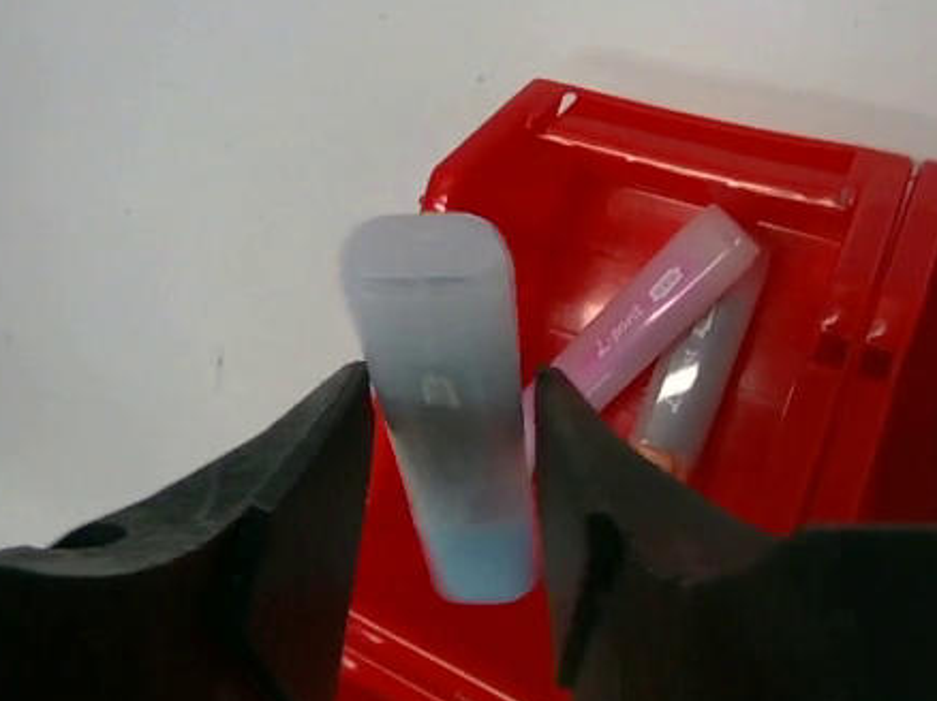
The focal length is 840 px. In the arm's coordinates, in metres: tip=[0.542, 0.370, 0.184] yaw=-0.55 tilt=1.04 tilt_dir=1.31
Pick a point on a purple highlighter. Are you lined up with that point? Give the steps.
Purple highlighter: pixel (709, 253)
Spot straight below the gripper: (450, 385)
Offset right in the image ~ 0.019 m
Offset up in the image ~ 0.038 m
Image right, in the arm's axes = (cos(yaw), sin(yaw)) = (cos(-0.55), sin(-0.55)) = (0.853, -0.523)
Image up, in the arm's axes = (-sin(yaw), cos(yaw)) = (0.523, 0.853)
Move = offset right * image right + offset up * image up = 0.019 * (0.853, -0.523) + 0.038 * (0.523, 0.853) = (0.036, 0.022) m
Goal = tip + move = (0.542, 0.370) + (0.036, 0.022) = (0.578, 0.392) m
Length of the move = sqrt(0.036**2 + 0.022**2) = 0.042 m
Lined up (within 0.02 m)? 0.042 >= 0.02, so no
